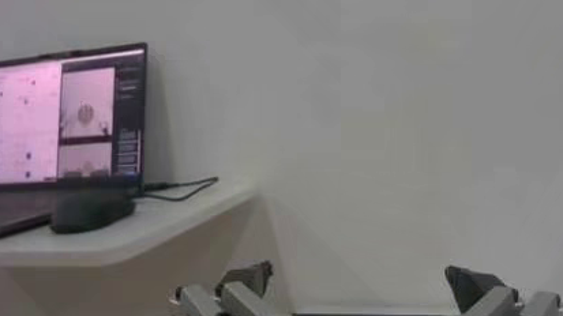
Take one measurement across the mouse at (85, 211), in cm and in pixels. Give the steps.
Actual size ≈ 9.9 cm
Endpoints: (52, 218), (134, 202)
Size in the image = √((134 − 52)² + (218 − 202)²) = 84 px
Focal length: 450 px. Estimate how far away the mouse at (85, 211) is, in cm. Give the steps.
Distance = focal length × actual size / size in the image = 450 × 9.9 / 84 = 53.0 cm
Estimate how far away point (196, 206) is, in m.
0.607
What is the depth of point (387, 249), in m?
0.711
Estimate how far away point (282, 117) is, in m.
0.735
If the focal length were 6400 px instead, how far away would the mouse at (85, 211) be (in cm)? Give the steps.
Distance = focal length × actual size / size in the image = 6400 × 9.9 / 84 = 754.3 cm
